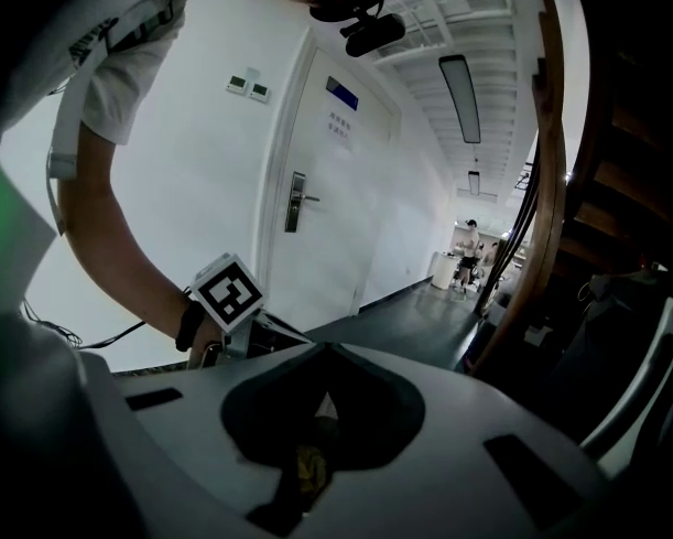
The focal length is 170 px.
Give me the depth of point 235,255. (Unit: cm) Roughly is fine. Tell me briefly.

Point 235,255 lies at roughly 17 cm from the camera.

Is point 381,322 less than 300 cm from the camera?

yes

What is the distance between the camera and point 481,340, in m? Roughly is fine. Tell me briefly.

Point 481,340 sits 1.05 m from the camera.

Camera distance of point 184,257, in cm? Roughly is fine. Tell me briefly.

The camera sees point 184,257 at a depth of 57 cm.

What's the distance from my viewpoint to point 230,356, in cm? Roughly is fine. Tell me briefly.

From the lens, point 230,356 is about 17 cm away.

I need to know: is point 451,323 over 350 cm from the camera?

no

